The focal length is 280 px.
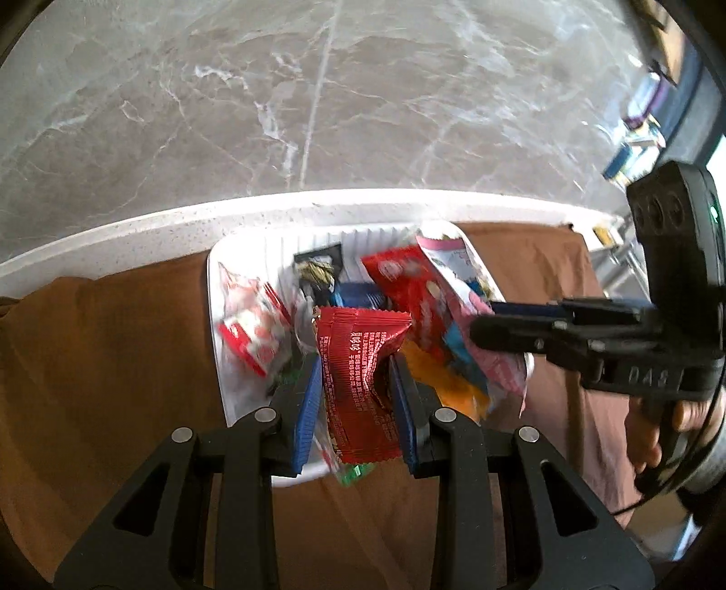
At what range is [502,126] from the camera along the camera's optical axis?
0.786ft

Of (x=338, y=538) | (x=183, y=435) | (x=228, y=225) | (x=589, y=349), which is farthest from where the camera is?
(x=228, y=225)

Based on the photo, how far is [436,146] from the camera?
0.247m

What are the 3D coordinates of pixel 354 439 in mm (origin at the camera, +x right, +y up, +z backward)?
(-1, -65, -116)

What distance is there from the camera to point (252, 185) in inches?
8.28

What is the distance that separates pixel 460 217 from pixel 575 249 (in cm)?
36.0

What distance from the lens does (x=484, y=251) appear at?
0.370 meters

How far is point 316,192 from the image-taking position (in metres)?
0.249

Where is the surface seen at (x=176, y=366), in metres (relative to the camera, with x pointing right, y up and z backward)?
(-0.147, -0.059, -0.192)

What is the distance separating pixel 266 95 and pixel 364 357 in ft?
0.558

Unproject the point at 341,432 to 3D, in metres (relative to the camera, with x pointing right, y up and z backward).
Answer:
(-0.007, -0.062, -0.117)

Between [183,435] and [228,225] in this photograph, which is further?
[228,225]

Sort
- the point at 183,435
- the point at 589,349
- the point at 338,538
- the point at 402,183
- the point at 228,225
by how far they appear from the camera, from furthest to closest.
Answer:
the point at 402,183
the point at 228,225
the point at 338,538
the point at 589,349
the point at 183,435

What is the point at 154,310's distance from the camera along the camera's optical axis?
20.9 centimetres

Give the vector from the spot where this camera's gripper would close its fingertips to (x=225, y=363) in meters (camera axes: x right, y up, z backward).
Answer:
(-0.094, -0.014, -0.054)

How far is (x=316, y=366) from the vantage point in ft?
0.354

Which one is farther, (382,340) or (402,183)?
(402,183)

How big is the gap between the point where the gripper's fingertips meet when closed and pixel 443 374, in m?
0.099

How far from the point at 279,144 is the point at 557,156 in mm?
402

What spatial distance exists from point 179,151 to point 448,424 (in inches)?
8.16

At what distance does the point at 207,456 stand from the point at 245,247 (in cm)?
20.1

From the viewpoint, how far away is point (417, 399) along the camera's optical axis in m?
0.086

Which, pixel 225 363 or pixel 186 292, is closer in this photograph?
pixel 225 363

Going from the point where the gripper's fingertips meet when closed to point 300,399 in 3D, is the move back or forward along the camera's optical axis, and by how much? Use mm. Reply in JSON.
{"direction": "back", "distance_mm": 44}

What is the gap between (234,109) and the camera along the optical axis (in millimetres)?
141

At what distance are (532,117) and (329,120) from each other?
0.245m

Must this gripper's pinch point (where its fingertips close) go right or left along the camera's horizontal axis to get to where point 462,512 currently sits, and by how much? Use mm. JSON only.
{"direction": "right", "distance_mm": 22}
